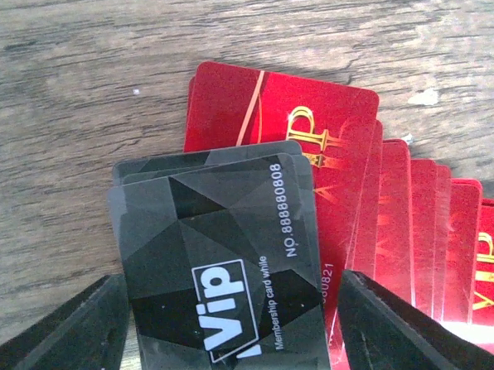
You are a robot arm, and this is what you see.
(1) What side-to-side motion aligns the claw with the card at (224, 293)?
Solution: Left: 0.1 in.
